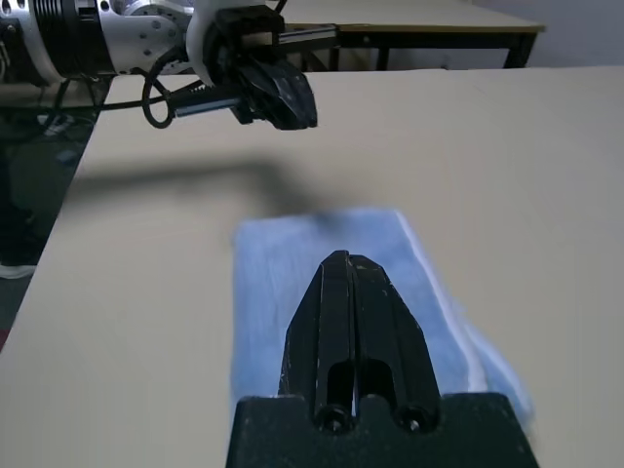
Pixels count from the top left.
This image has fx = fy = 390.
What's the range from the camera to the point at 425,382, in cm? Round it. 7
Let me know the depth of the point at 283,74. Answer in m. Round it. 0.24
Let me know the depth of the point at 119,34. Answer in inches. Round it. 11
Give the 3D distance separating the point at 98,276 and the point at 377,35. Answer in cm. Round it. 113
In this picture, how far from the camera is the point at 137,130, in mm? 439
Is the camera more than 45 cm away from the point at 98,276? No.
